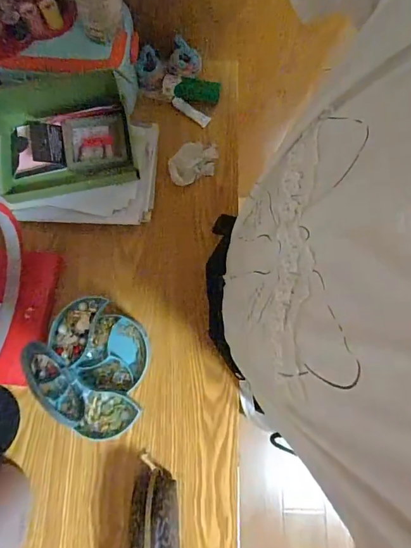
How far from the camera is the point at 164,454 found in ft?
1.952

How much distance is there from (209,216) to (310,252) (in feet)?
1.327

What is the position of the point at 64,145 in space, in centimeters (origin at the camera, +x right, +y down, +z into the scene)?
(-22.5, -21.0, 57.9)

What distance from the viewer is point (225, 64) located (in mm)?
647

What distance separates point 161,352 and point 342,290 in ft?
1.358

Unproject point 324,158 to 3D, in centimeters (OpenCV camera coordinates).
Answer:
(8.8, -8.8, 27.4)

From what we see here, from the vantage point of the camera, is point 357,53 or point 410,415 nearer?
point 410,415

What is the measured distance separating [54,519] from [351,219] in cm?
55.6

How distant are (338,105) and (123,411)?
1.419 feet

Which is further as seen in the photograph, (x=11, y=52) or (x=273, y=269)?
(x=11, y=52)

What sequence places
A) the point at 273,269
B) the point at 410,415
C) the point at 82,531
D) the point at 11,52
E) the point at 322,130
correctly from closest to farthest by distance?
the point at 410,415 → the point at 322,130 → the point at 273,269 → the point at 11,52 → the point at 82,531

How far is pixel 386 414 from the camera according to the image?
0.225m

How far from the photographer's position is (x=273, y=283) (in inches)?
13.12

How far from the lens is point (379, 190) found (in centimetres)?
23.3

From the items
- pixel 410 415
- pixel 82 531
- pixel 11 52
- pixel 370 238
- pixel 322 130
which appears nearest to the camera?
pixel 410 415

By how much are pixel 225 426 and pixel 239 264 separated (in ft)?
0.895

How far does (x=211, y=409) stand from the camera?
0.607 metres

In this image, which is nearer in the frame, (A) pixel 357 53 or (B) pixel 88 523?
(A) pixel 357 53

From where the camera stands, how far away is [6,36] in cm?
48.6

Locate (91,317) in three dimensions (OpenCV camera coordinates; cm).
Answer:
(-15.3, 4.9, 53.8)

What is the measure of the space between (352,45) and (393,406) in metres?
0.222

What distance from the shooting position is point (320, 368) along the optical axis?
26.3 cm

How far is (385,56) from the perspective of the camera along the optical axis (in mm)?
222
